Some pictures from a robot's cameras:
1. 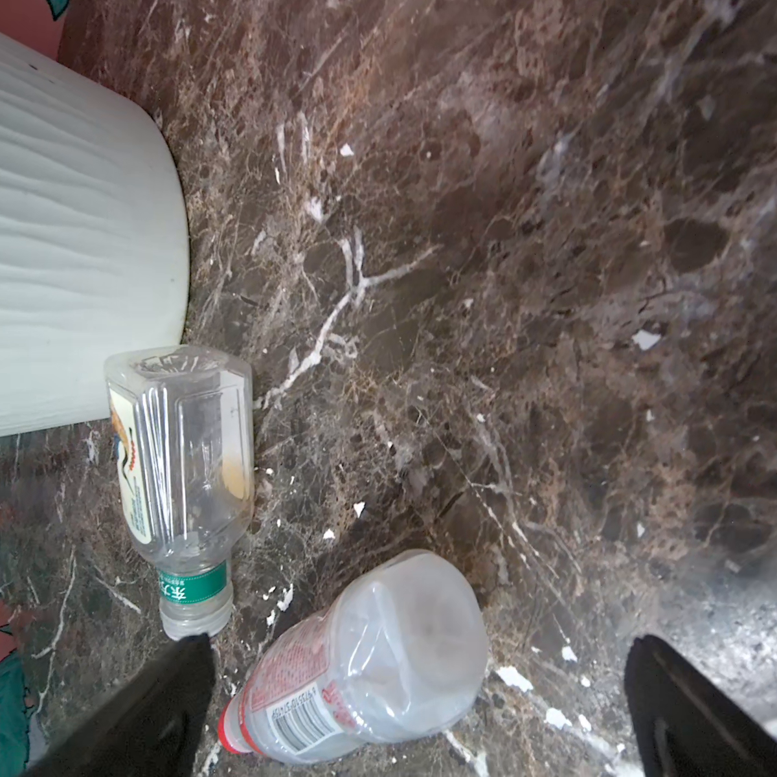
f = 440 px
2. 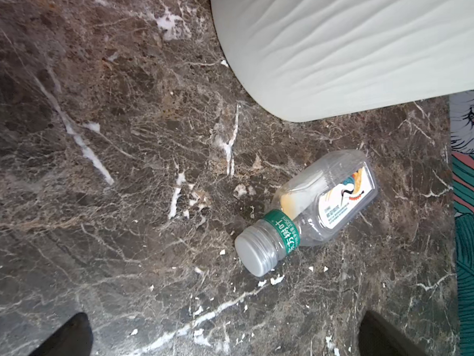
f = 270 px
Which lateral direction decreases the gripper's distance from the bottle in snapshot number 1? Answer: Left
